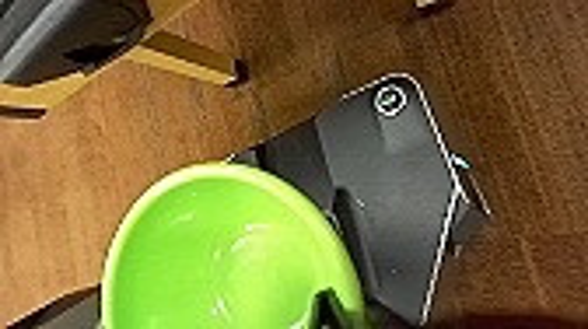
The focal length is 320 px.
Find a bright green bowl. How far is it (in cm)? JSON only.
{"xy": [229, 253], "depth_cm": 16.9}
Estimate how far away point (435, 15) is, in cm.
81.8
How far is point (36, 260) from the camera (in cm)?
227.6
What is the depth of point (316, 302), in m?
0.125
